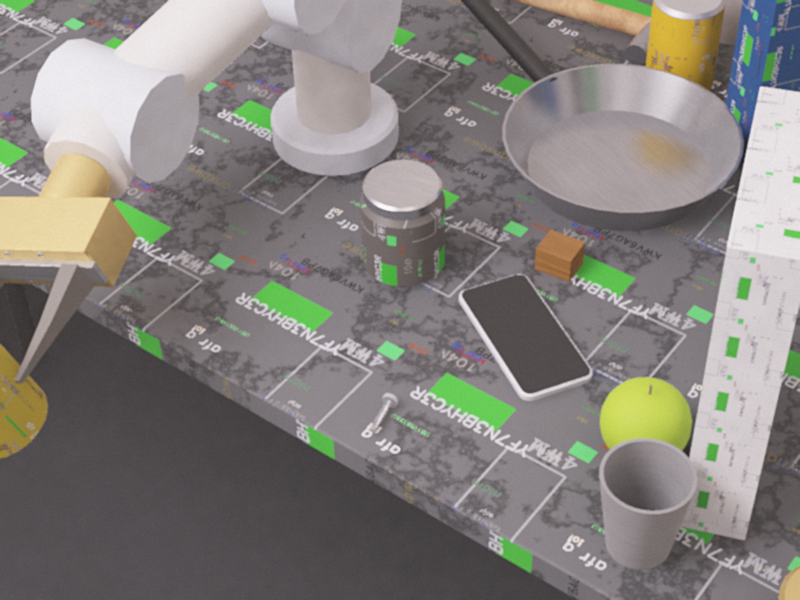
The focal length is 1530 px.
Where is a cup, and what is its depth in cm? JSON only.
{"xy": [649, 488], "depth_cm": 122.1}
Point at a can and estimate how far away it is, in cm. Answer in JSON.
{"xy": [686, 38], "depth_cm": 158.5}
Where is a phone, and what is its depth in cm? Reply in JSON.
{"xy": [525, 337], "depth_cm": 138.3}
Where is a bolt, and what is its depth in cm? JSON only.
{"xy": [388, 404], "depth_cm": 132.6}
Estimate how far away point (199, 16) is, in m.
1.334
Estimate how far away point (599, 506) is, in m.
1.255
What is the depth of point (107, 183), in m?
1.315
